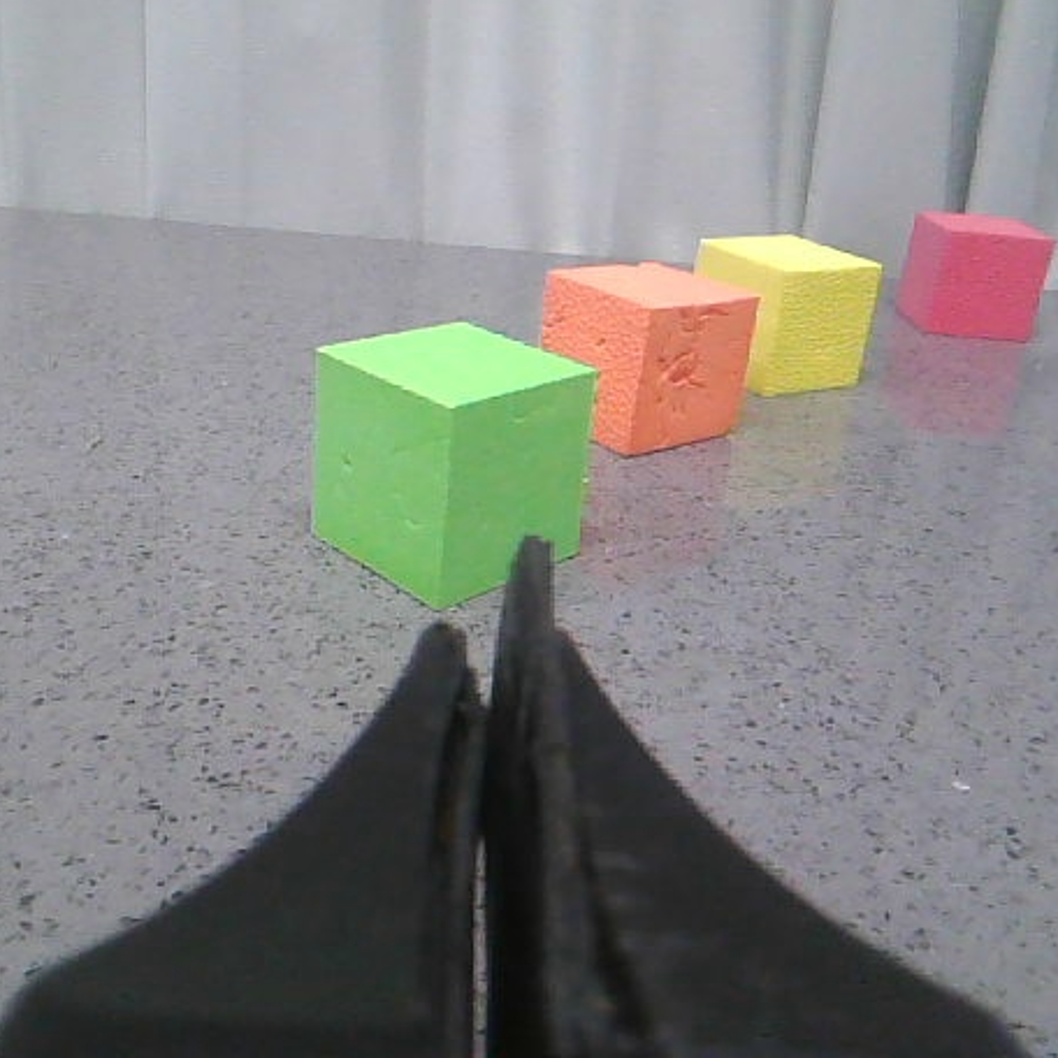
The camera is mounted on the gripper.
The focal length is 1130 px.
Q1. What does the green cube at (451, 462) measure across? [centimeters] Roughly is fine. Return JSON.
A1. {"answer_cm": 8}

